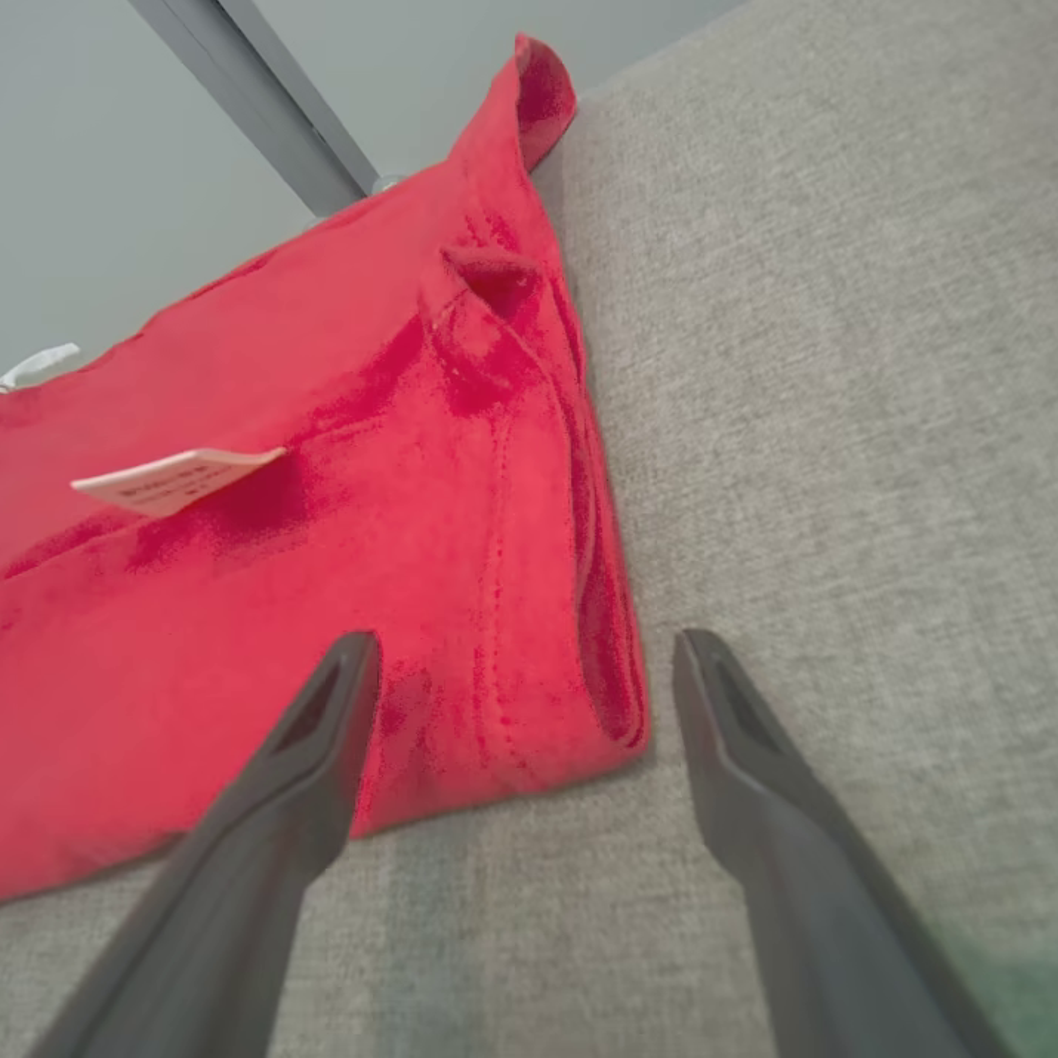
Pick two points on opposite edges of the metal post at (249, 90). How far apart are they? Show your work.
Physical size ≈ 6.3 cm
Opposite edges: (225, 112), (291, 54)
Size in the image = √((291 - 225)² + (112 - 54)²) = 88 px
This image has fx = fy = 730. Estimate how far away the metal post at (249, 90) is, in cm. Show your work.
Distance from the camera = focal length · physical size / size in the image = 730 · 6.3 / 88 = 52.3 cm
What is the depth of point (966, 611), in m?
0.085
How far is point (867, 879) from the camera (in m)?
0.066
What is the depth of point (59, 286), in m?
0.621
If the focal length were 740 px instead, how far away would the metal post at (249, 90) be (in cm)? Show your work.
Distance from the camera = focal length · physical size / size in the image = 740 · 6.3 / 88 = 53.0 cm
